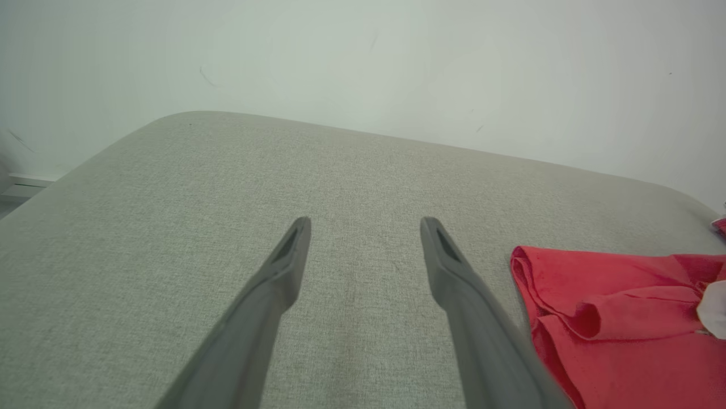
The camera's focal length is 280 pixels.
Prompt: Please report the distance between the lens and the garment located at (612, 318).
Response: about 17.6 cm

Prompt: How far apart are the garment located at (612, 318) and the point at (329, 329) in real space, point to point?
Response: about 18.9 cm

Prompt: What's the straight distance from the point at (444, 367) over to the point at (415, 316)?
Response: about 3.5 cm

